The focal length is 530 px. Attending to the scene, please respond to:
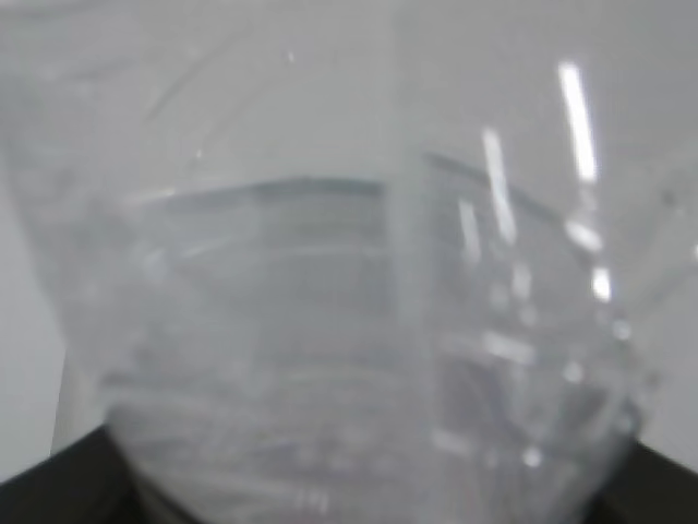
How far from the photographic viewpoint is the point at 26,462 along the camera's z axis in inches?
15.48

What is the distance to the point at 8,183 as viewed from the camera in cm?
39.2

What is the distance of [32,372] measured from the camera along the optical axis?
40.5 cm

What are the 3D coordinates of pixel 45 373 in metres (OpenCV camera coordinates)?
(-0.238, 0.102, 0.420)

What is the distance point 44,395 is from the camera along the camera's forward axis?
41.8 centimetres

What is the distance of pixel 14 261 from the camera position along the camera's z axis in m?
0.39

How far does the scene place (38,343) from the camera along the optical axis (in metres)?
0.41

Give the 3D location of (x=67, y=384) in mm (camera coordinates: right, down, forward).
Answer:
(-226, 114, 430)

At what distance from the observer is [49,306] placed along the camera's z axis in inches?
16.56

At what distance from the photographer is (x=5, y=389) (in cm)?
37.8
